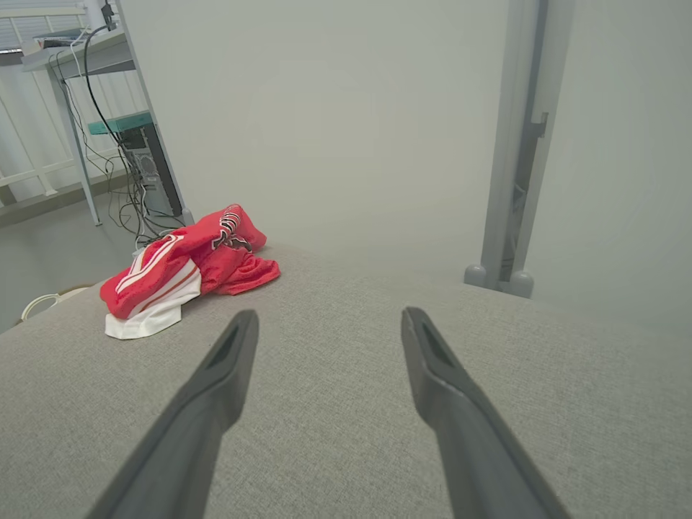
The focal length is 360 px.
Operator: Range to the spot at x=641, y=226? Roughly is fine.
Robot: approx. 52 cm
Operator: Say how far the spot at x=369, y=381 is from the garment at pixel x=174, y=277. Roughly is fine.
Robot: approx. 24 cm
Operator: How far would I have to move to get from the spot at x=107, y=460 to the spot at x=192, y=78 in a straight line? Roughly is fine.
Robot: approx. 92 cm
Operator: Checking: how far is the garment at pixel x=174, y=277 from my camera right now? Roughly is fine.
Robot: approx. 37 cm
